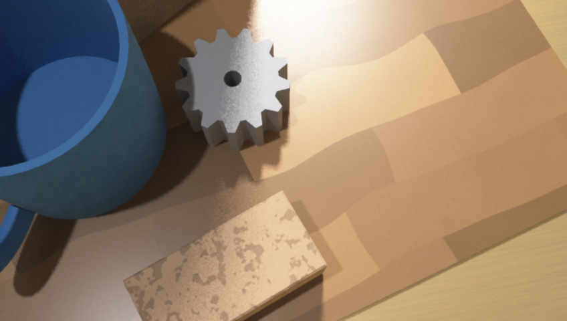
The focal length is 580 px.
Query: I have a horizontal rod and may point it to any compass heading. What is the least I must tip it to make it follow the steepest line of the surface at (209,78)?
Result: 0 deg
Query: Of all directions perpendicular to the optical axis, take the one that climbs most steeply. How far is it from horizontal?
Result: 17 deg
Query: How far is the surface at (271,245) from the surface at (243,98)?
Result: 6.1 centimetres
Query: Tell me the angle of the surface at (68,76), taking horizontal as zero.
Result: 0 deg
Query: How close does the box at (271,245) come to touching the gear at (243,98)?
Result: 2.8 centimetres
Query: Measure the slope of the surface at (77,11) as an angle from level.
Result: 89 deg
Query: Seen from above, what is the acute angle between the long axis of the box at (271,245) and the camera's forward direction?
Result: 60 deg
